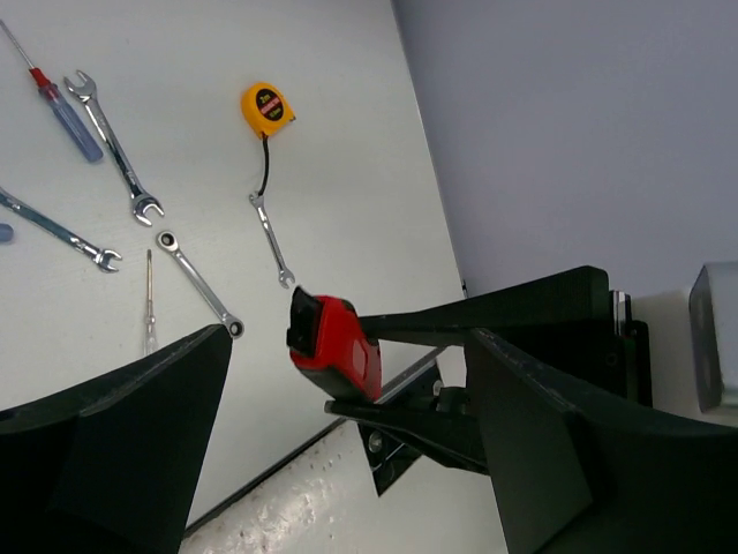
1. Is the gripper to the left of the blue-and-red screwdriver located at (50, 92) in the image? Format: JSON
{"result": false}
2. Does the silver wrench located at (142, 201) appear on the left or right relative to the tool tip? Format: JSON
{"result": "left"}
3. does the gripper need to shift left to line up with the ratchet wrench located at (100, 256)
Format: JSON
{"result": true}
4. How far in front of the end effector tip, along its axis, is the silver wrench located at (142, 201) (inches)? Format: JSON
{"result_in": 10.1}
